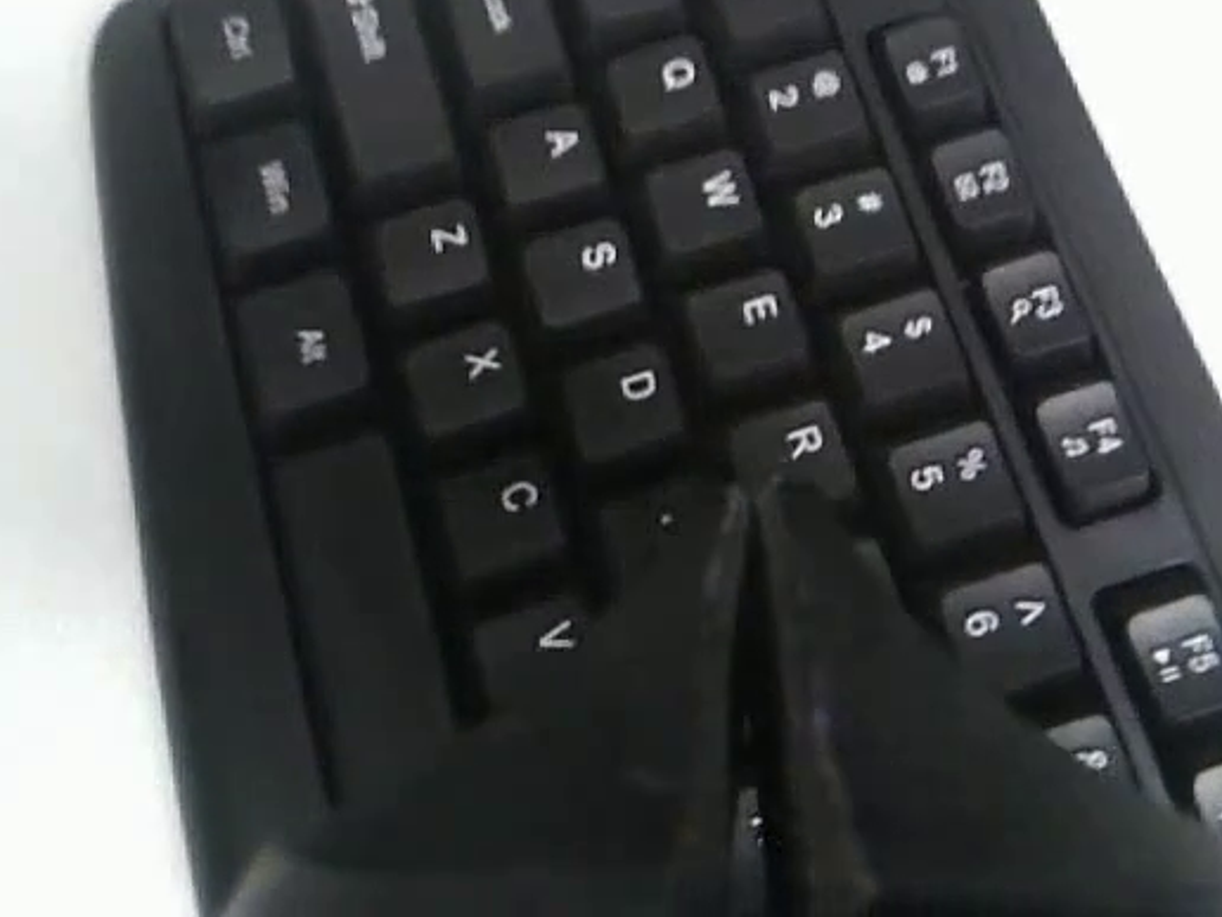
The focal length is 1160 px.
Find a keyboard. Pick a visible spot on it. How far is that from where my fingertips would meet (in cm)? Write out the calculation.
Where the fingertips would meet: at (752, 627), depth ≈ 12.0 cm
Keyboard: at (545, 207), depth ≈ 16.1 cm
Ahead = object depth − fingertip depth = 16.1 − 12.0 = 4.1 cm
Right of the fingertips ≈ -2.8 cm
Down from the fingertips ≈ -4.6 cm
Straight-line distance = √(ahead² + right² + down²) = √(4.1² + (-2.8)² + (-4.6)²) = 6.8 cm
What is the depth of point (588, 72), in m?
0.167
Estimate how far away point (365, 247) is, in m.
0.160
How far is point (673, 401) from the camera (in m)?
0.152
